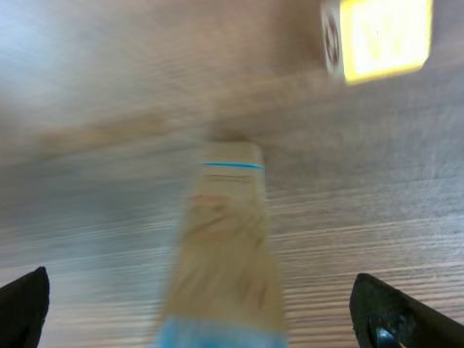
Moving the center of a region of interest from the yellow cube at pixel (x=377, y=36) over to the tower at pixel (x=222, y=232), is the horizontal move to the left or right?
left
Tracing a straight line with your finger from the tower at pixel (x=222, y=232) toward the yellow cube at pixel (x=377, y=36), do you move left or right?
right
